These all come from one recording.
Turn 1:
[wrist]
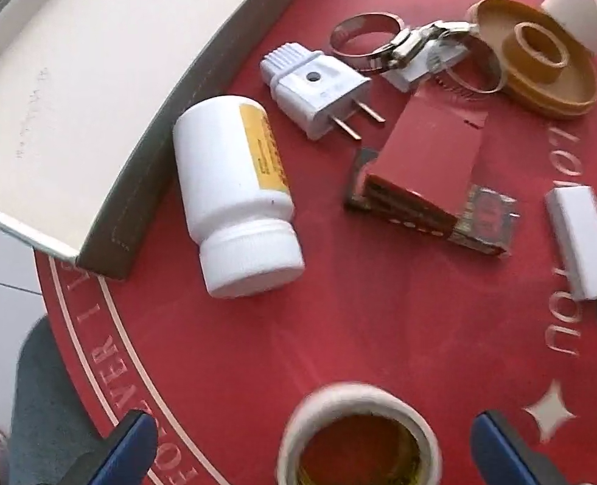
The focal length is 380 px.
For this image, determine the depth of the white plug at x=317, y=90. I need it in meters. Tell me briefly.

That's 0.190 m.

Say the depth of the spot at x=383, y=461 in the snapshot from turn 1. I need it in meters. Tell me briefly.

Looks like 0.156 m.

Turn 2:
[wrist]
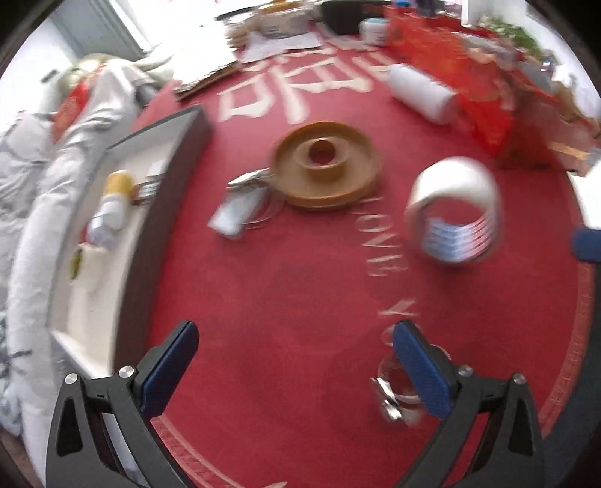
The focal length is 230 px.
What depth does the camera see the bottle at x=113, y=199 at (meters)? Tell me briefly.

I'd estimate 0.182 m.

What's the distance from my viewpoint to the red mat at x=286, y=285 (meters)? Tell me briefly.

Looks like 0.145 m.

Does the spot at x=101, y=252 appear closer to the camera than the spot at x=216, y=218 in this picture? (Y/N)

N

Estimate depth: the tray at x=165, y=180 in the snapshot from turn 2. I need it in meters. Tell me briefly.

0.169 m from the camera.

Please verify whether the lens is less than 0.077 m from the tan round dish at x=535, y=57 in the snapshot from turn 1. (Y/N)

N

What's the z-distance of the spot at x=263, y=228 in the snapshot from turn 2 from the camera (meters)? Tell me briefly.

0.164 m or so.

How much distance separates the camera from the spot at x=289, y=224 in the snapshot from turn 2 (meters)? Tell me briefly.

I'd say 0.160 m.

